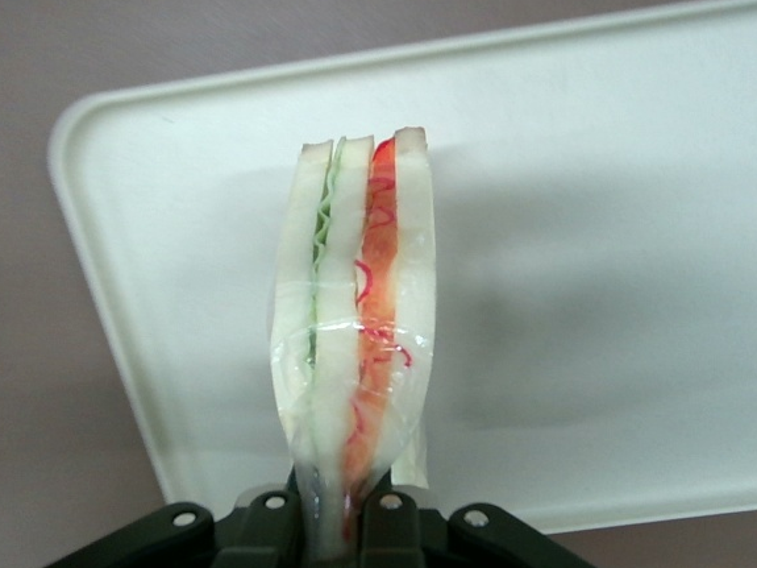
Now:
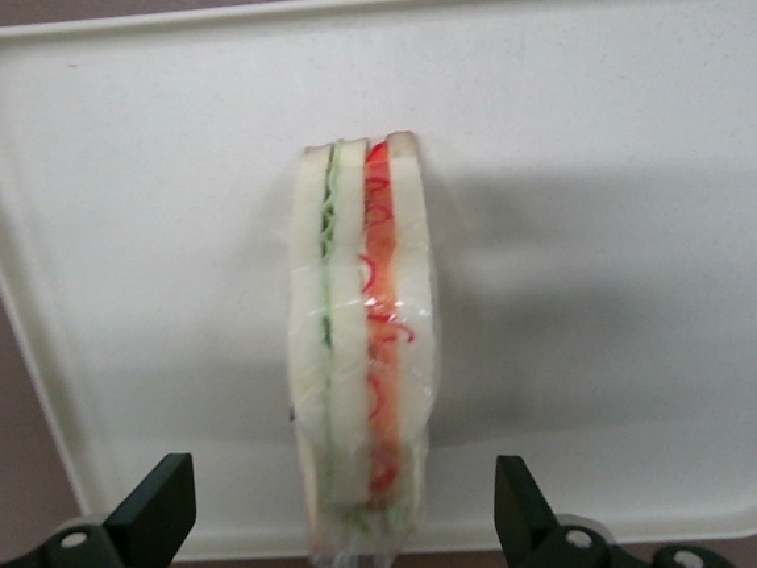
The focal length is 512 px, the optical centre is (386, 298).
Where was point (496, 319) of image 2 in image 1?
[550, 319]
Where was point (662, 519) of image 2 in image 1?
[709, 494]
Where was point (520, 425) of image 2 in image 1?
[575, 413]
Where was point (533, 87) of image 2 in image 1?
[575, 113]
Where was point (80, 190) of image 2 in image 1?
[174, 228]
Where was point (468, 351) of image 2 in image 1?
[525, 349]
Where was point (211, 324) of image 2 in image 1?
hidden
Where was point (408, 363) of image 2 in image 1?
moved
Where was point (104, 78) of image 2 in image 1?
[197, 129]
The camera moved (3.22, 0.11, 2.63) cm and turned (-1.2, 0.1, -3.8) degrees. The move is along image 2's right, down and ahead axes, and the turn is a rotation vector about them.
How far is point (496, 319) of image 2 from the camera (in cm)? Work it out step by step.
Same point in image 1: (550, 319)
Lens distortion: small
Corrected for the turn = (550, 319) rotated by (1.2, -0.1, 3.8) degrees = (547, 319)
Disparity in x = 547 − 496 = 51 px
Pixels from centre = 547 − 386 = 161 px
Depth = (focal length × move right − pixels from centre × move ahead) / disparity = (512 × 3.22 − 161 × 2.63) / 51 = (1648.64 − 423.43) / 51 = 1225.21 / 51 = 24.0 cm
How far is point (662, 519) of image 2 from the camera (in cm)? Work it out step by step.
Same point in image 1: (709, 494)
Lens distortion: small
Corrected for the turn = (709, 494) rotated by (1.2, -0.1, 3.8) degrees = (692, 502)
Disparity in x = 692 − 662 = 30 px
Pixels from centre = 692 − 386 = 306 px
Depth = (focal length × move right − pixels from centre × move ahead) / disparity = (512 × 3.22 − 306 × 2.63) / 30 = (1648.64 − 804.78) / 30 = 843.86 / 30 = 28.1 cm
